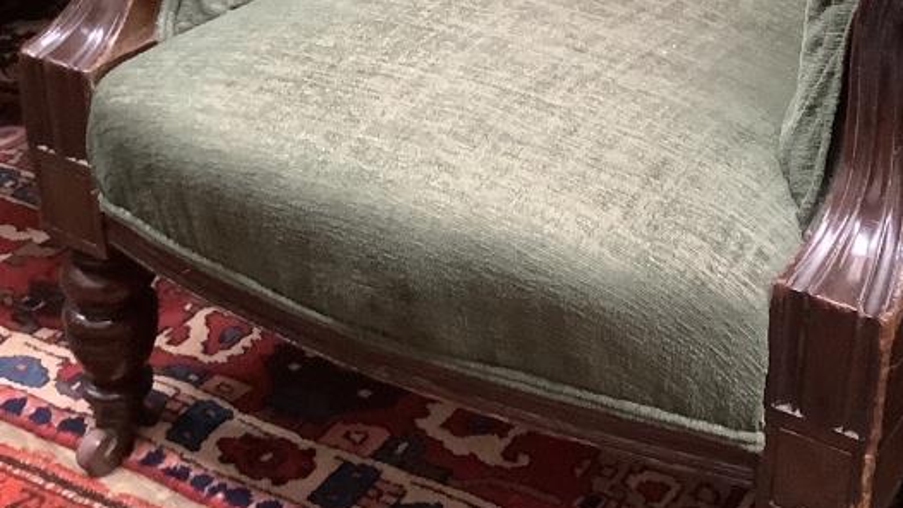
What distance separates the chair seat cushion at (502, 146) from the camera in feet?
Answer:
5.0
